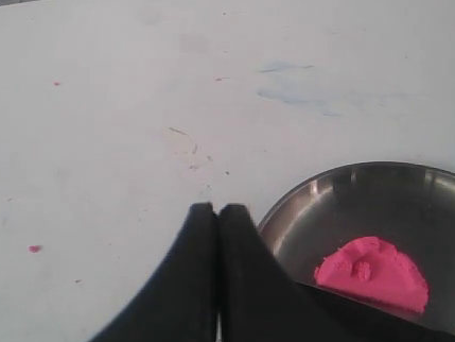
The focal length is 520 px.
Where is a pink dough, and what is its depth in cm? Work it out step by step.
Location: (367, 269)
Endpoints: (366, 299), (386, 241)
Size in pixels = √((386 - 366)² + (299 - 241)²) = 61 px
Physical size ≈ 4.0 cm
Distance from the camera = focal length · physical size / size in pixels = 520 · 4.0 / 61 = 34.1 cm
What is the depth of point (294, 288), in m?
0.082
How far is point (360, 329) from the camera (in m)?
0.304
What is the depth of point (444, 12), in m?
0.580
